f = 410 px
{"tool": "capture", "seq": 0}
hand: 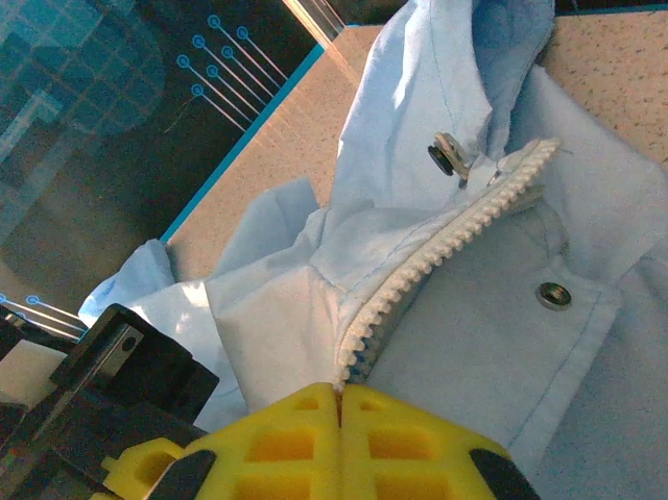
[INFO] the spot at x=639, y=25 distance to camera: 248 mm
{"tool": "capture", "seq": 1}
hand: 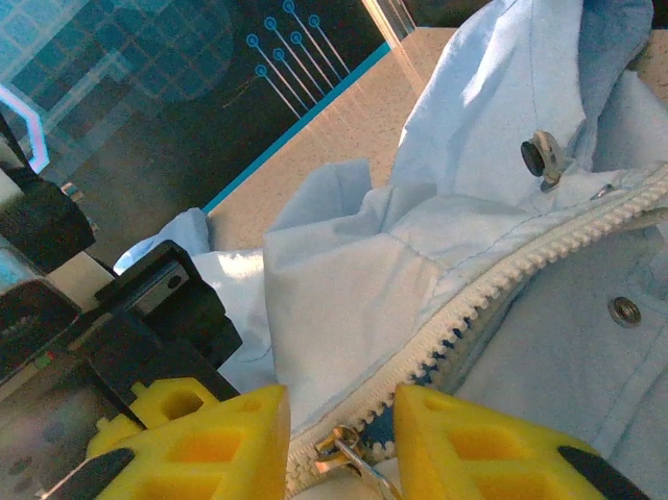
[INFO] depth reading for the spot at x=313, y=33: 628 mm
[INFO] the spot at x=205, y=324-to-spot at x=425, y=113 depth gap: 134 mm
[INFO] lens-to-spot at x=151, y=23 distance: 562 mm
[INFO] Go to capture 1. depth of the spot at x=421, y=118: 307 mm
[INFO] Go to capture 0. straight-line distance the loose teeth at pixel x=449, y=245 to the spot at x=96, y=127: 643 mm
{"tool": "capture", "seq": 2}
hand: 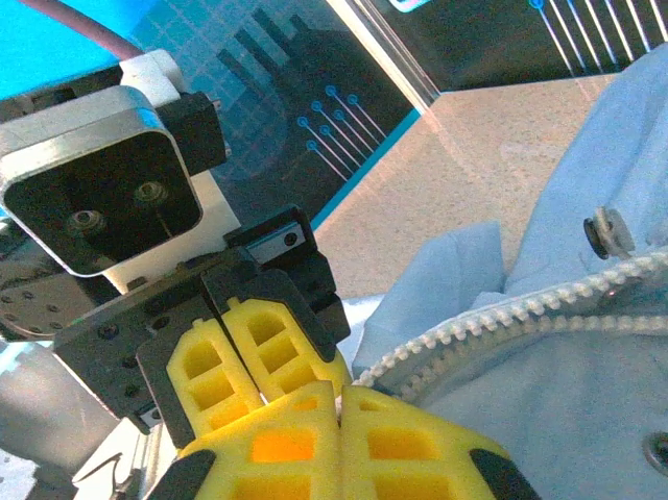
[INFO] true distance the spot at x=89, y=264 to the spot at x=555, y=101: 474 mm
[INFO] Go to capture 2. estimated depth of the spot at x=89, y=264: 114 mm
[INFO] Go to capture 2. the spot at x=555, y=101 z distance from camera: 435 mm
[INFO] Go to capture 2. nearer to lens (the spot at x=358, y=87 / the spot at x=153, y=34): The spot at x=153, y=34
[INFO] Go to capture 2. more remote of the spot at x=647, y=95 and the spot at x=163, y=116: The spot at x=647, y=95
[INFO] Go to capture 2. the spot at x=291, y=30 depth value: 672 mm
